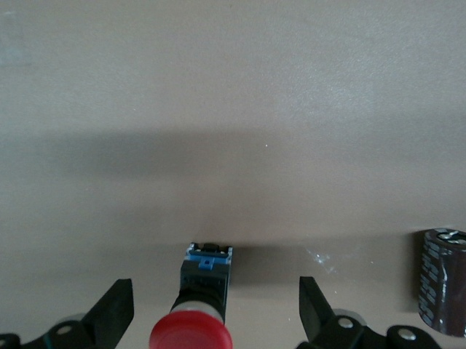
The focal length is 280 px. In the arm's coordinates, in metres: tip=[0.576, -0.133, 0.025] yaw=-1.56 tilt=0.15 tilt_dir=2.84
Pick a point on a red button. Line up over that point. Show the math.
Red button: at (191, 332)
Spot straight below the gripper: (217, 284)
Error right in the image ≈ -0.007 m
Error up in the image ≈ 0.005 m (measured in the arm's xy plane; from this camera angle, the point appears below the landing spot)
Image right, in the arm's axes = (cos(yaw), sin(yaw)) = (cos(-1.56), sin(-1.56)) = (0.011, -1.000)
Image up, in the arm's axes = (-sin(yaw), cos(yaw)) = (1.000, 0.011)
Move = error right × image right + error up × image up = -0.007 × (0.011, -1.000) + 0.005 × (1.000, 0.011) = (0.005, 0.007) m
Goal = tip + move = (0.576, -0.133) + (0.005, 0.007) = (0.581, -0.126) m
Length of the move = √(0.005² + 0.007²) = 0.009 m
Lined up already (within 0.02 m)? 0.009 < 0.02, so yes
